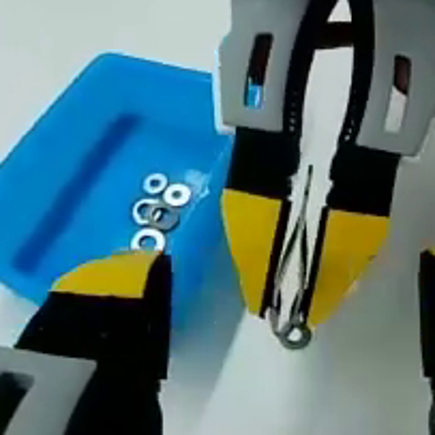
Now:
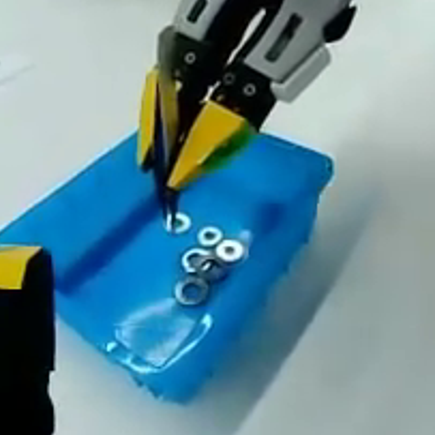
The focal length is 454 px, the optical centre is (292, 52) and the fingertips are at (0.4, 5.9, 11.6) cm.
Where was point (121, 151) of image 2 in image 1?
[56, 108]
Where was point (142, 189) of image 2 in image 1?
[85, 143]
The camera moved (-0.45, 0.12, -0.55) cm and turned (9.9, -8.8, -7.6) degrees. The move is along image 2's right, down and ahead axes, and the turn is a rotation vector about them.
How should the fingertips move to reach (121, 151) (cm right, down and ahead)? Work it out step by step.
In image 1: (56, 108)
Lens distortion: too large to triangulate
Estimated depth ≈ 26.0 cm
Right of the camera ≈ -10.6 cm
Down from the camera ≈ 6.1 cm
Offset = (right, down, depth) − fingertips = (-10.6, 6.1, 26.0) − (0.4, 5.9, 11.6) = (-11.0, 0.2, 14.4) cm
Between the fingers? no
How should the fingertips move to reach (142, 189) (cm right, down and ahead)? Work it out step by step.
In image 1: (85, 143)
Lens distortion: too large to triangulate
Estimated depth ≈ 28.2 cm
Right of the camera ≈ -10.1 cm
Down from the camera ≈ 9.2 cm
Offset = (right, down, depth) − fingertips = (-10.1, 9.2, 28.2) − (0.4, 5.9, 11.6) = (-10.5, 3.3, 16.6) cm
Between the fingers? no
